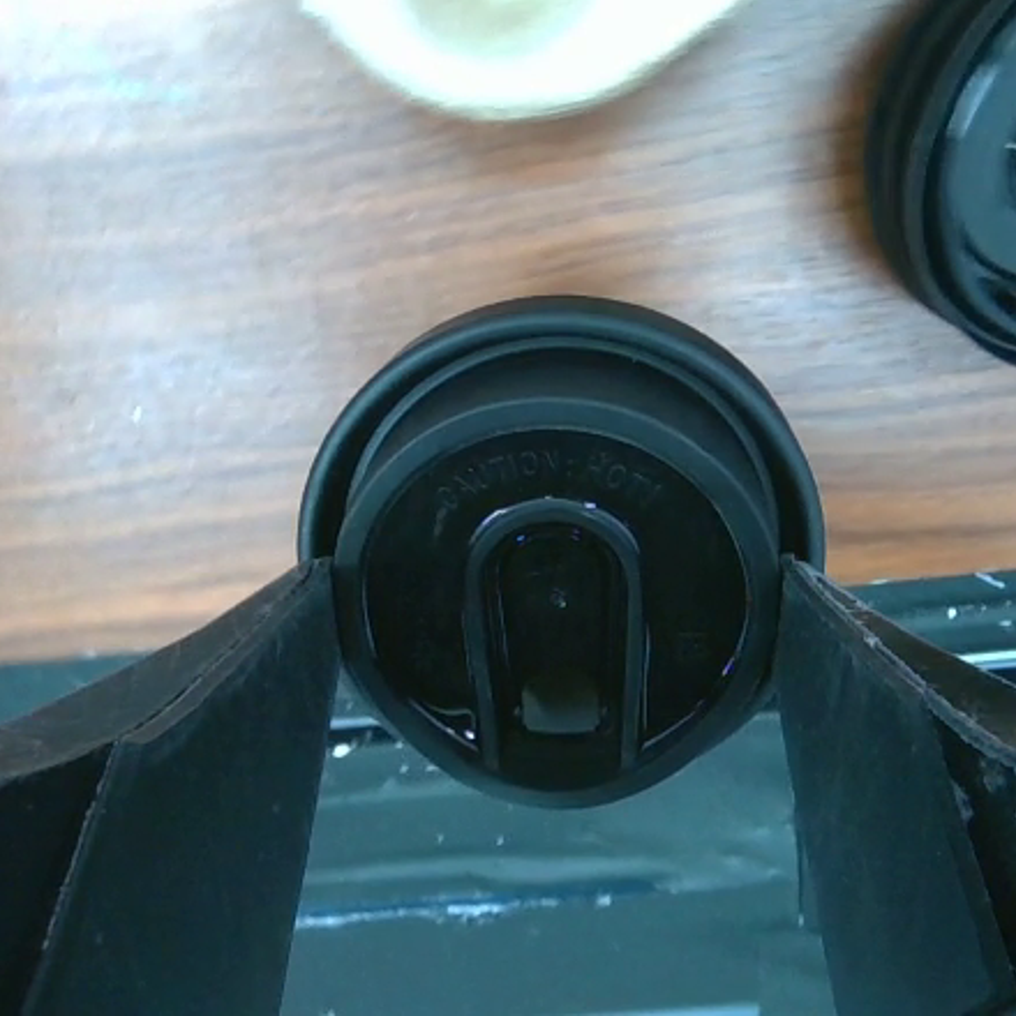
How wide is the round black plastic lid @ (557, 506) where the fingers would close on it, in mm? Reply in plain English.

Measured across, the round black plastic lid @ (557, 506) comes to 78 mm.

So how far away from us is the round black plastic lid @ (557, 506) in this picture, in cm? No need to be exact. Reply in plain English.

Measured from the camera, the round black plastic lid @ (557, 506) is 13 cm away.

